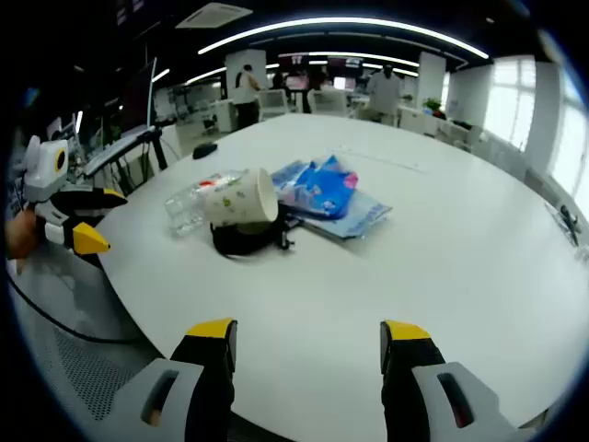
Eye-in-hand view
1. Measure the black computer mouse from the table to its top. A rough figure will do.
Approximately 0.03 m
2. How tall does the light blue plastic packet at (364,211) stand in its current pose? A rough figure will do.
Approximately 0.02 m
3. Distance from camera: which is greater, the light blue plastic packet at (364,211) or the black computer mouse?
The black computer mouse
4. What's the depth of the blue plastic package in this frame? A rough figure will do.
Approximately 0.32 m
